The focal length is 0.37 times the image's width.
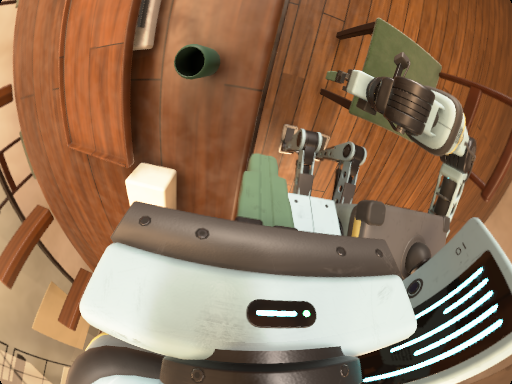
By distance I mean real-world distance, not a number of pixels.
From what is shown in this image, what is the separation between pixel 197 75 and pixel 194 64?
0.10m

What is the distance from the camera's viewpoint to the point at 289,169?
133.5 centimetres

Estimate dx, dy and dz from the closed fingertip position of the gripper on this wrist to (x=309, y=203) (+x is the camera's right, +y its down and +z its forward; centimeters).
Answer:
(9.4, 4.2, 19.1)

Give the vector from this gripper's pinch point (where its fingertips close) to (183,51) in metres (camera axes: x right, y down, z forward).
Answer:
(-0.122, -0.207, 0.087)

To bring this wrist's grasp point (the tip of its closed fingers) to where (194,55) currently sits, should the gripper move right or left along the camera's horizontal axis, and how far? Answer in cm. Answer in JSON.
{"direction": "left", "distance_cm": 12.5}

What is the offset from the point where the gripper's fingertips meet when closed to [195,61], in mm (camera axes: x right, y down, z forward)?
(-124, -237, 154)

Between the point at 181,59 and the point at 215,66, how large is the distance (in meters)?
0.06

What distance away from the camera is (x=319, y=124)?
1.13 m

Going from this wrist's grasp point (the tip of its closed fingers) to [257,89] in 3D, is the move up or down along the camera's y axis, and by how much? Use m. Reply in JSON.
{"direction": "up", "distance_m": 0.185}

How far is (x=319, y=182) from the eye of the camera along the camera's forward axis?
1399 millimetres

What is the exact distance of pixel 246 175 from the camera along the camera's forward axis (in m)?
0.12

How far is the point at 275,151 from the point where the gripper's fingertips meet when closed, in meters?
1.14

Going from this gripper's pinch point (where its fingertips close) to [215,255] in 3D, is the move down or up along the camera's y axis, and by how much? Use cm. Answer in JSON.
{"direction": "down", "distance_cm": 4.0}

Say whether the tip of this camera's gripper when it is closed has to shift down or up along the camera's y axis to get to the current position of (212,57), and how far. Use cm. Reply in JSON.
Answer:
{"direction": "up", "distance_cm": 19.5}

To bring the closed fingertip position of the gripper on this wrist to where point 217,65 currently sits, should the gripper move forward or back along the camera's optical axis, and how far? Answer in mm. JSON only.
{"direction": "forward", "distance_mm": 143}

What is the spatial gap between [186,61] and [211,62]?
0.242ft

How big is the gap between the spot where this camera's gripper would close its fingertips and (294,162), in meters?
1.19

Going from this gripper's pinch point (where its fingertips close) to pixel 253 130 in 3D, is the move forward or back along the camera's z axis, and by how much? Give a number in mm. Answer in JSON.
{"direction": "forward", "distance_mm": 260}

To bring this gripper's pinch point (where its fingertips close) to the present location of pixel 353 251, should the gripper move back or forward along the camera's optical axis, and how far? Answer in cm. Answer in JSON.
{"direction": "back", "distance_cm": 8.6}

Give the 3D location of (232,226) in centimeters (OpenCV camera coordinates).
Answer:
(-0.8, 1.2, 6.5)
